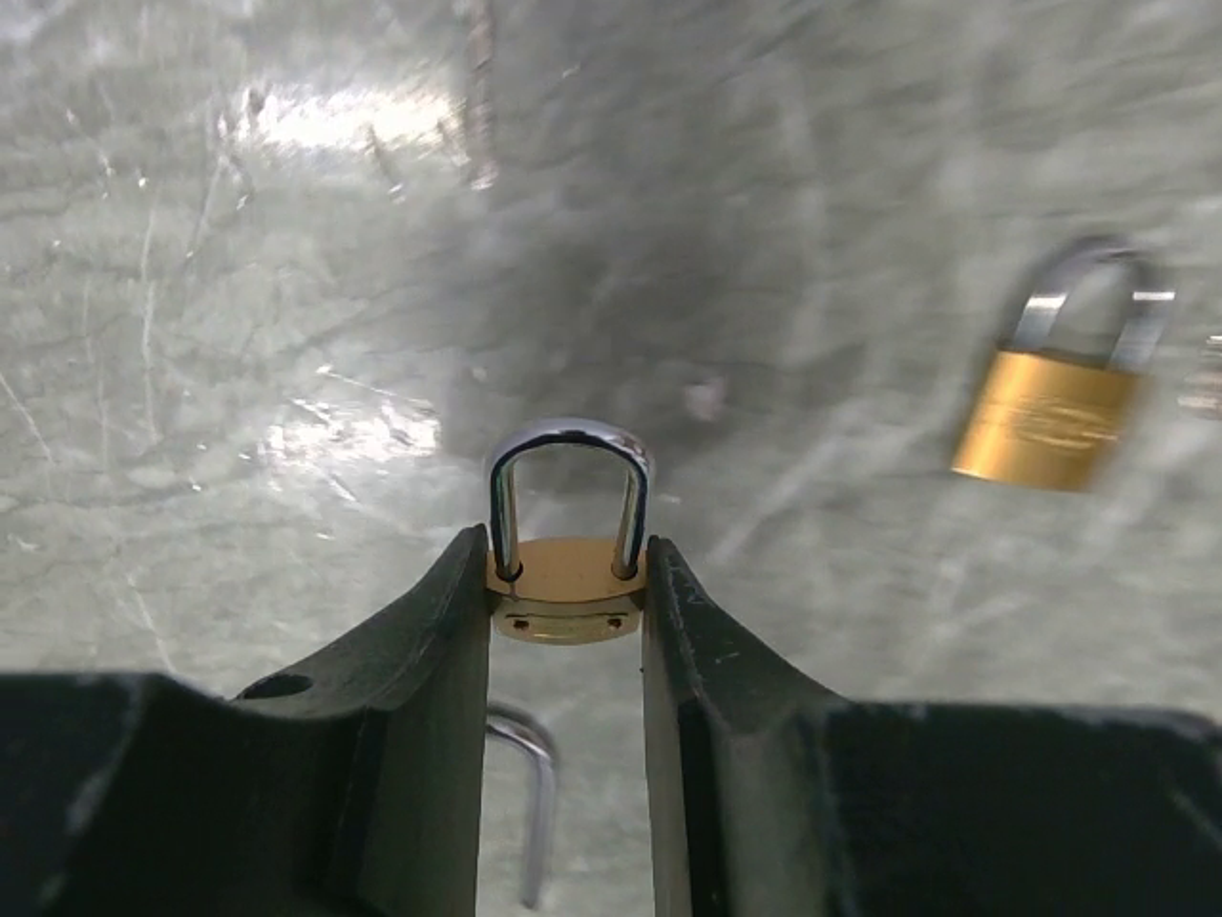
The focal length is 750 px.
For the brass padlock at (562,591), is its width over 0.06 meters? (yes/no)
No.
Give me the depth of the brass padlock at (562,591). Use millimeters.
140 millimeters.
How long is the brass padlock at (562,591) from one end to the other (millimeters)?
44 millimeters.
